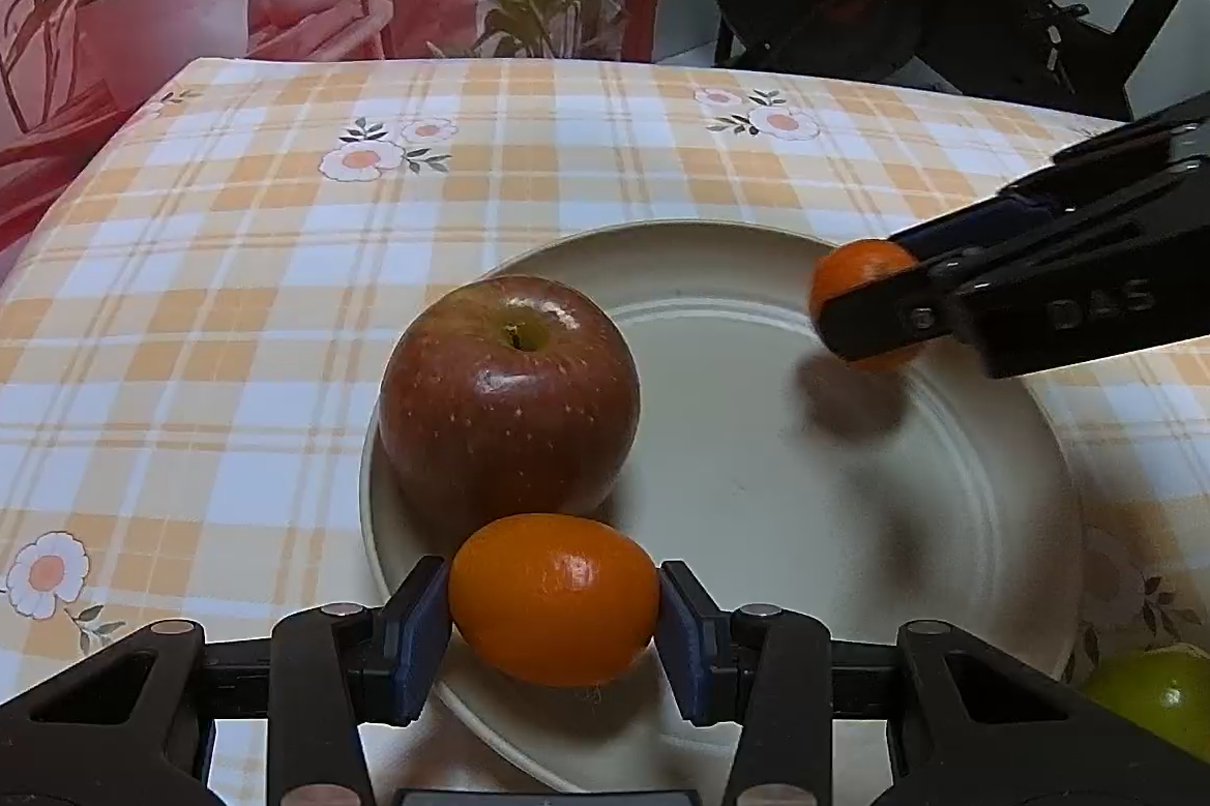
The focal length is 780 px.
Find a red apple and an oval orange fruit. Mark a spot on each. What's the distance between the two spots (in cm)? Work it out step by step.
Red apple: at (509, 395), depth: about 16.6 cm
Oval orange fruit: at (550, 596), depth: about 13.7 cm
Gap across the image: about 3.7 cm
Depth gap = 16.6 - 13.7 = 2.9 cm
Total distance = sqrt(gap across the image^2 + depth gap^2) = sqrt(3.7^2 + 2.9^2) = 4.7 cm
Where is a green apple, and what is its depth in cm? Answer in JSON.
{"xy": [1171, 689], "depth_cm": 12.5}
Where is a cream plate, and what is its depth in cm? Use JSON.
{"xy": [825, 488], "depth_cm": 21.3}
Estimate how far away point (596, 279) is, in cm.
25.1
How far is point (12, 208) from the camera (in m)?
0.405
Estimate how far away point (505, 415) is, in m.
0.164
